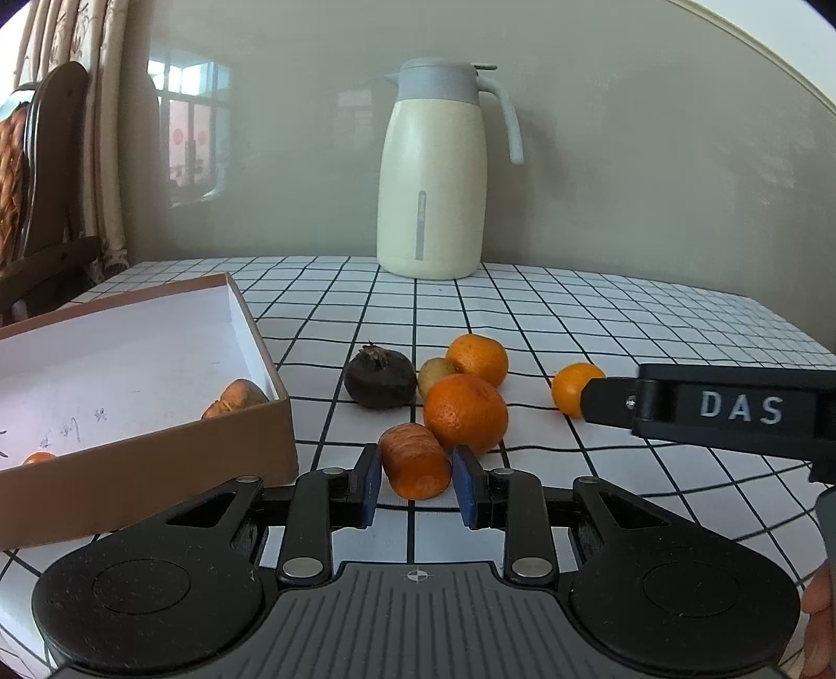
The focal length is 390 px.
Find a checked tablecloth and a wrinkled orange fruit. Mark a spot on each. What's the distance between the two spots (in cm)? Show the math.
Checked tablecloth: at (601, 314), depth ≈ 39.2 cm
Wrinkled orange fruit: at (416, 460), depth ≈ 13.7 cm
Difference across the image ≈ 22.1 cm
Depth difference = 39.2 − 13.7 = 25.5 cm
Total distance = √(difference across the image² + depth difference²) = √(22.1² + 25.5²) = 33.7 cm
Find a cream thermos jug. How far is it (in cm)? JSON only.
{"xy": [434, 173], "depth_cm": 39.6}
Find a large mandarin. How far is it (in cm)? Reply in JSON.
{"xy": [465, 413], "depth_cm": 17.4}
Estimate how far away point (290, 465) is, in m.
0.162
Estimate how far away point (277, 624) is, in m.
0.045
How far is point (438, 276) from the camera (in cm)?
45.0
